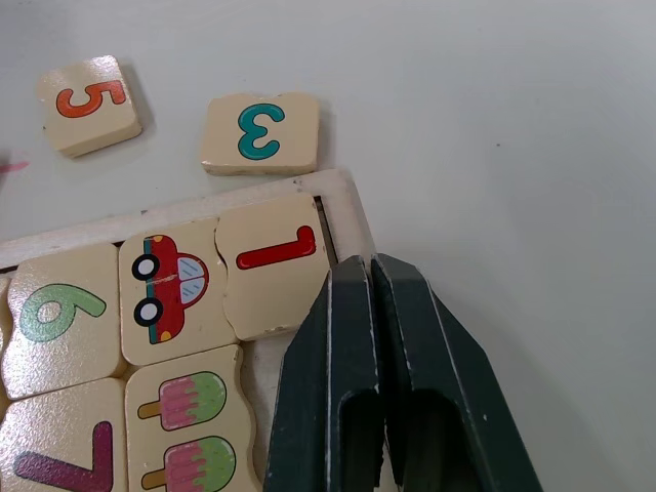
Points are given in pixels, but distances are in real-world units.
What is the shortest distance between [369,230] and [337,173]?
1.9 cm

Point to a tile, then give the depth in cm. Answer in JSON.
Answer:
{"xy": [272, 261], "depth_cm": 10.1}

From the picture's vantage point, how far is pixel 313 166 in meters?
0.116

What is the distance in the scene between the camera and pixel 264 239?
104 mm

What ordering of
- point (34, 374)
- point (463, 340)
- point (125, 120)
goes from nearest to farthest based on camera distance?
1. point (463, 340)
2. point (34, 374)
3. point (125, 120)

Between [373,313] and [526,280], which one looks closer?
[373,313]

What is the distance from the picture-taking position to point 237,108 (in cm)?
12.5

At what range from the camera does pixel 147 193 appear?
0.117 meters

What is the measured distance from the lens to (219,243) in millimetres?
105

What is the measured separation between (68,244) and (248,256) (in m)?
0.051

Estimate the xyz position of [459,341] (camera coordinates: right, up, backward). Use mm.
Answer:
(22, -16, -68)

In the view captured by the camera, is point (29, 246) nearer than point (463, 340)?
No

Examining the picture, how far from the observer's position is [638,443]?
0.284ft

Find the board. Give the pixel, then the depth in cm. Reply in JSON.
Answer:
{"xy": [338, 195], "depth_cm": 11.1}

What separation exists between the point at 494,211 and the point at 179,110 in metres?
0.102

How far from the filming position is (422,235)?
0.354 ft

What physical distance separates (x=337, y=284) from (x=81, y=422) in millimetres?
65

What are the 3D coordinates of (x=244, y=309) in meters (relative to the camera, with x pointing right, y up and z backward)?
(-0.020, -0.015, -0.097)

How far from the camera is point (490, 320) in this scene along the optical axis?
0.323ft
